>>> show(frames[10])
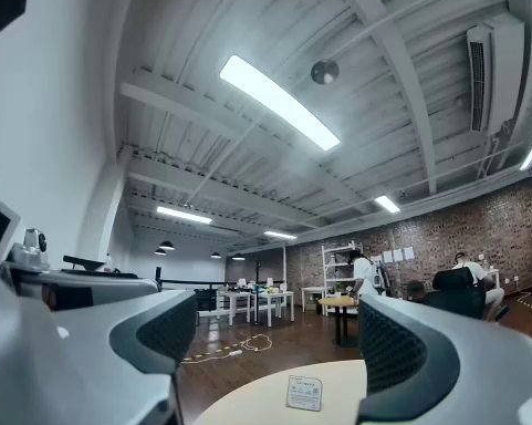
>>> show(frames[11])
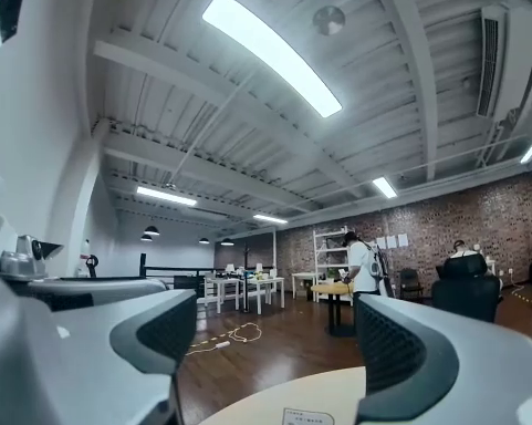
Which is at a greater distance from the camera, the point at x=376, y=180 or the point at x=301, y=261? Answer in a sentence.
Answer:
The point at x=301, y=261 is further.
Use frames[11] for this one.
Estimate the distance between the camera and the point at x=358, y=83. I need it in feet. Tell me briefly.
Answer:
Somewhere near 4.4 ft.
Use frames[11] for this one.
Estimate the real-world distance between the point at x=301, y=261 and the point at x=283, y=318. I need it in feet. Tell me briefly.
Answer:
About 7.9 ft apart.
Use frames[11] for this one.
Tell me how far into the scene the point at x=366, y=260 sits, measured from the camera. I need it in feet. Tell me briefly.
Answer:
Roughly 5.7 ft from the viewpoint.
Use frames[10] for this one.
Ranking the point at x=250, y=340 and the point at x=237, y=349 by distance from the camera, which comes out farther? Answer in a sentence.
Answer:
It's the point at x=250, y=340.
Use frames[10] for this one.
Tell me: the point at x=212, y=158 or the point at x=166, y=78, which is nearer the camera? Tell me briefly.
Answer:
Going with the point at x=166, y=78.
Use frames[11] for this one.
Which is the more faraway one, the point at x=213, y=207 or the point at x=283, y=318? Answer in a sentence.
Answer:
The farther one is the point at x=213, y=207.
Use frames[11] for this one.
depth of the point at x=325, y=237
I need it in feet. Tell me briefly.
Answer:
14.6 ft, roughly.
